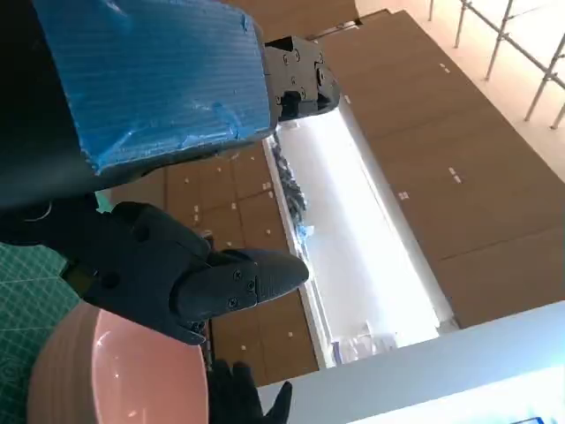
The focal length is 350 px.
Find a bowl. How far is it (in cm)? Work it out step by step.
Location: (104, 353)
Opposite edges: (36, 363), (203, 363)
Apparent size = 203 - 36 = 167 px
Actual size ~ 15.7 cm
Distance from the camera = focal length * actual size / apparent size = 350 * 15.7 / 167 = 32.9 cm
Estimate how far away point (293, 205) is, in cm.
264.1
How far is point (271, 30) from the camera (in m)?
3.691
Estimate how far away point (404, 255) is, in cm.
209.9
